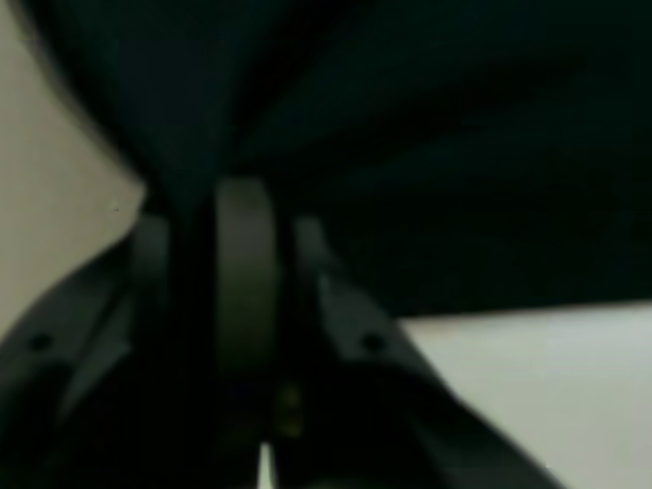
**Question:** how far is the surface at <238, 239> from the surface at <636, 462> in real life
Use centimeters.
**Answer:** 16.7

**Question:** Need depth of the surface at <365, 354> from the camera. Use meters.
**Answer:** 0.087

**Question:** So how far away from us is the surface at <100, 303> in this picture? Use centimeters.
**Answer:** 9.2

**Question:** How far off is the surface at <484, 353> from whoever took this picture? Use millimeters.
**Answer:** 212

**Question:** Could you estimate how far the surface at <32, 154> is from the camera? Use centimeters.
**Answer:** 17.9

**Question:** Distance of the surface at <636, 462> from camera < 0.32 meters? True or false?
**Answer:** True.

